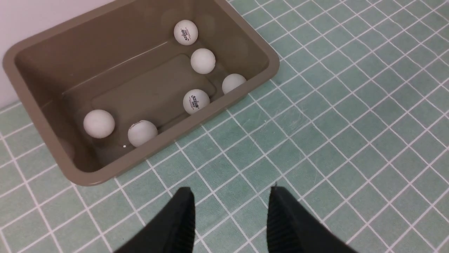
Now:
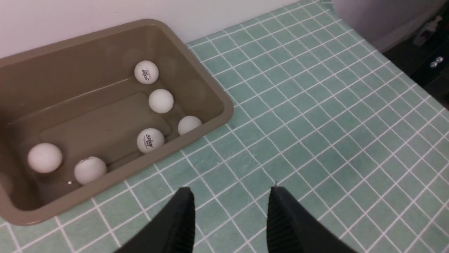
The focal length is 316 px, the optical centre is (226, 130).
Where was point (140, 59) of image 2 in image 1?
[178, 19]
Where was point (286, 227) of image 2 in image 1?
on the gripper
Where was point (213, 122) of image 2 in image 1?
[257, 78]
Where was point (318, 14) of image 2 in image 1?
out of view
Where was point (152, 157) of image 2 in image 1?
[198, 118]
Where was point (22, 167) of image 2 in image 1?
[80, 134]
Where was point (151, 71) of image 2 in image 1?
[190, 30]
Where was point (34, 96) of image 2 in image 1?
[82, 65]
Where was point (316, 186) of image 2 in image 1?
[373, 139]
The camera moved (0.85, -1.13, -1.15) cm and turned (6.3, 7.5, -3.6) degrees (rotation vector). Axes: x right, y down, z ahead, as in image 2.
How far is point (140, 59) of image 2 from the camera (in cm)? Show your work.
In image 1: (178, 19)
Lens distortion: small
Corrected for the turn = (178, 19) rotated by (-6.3, -7.5, 3.6) degrees = (143, 50)
Parallax in y = 50 - 59 = -9 px, too small to triangulate
Depth ≈ 53.3 cm
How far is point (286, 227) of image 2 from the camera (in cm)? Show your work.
In image 1: it moves with the camera, so can't triangulate
Depth ≈ 9.2 cm
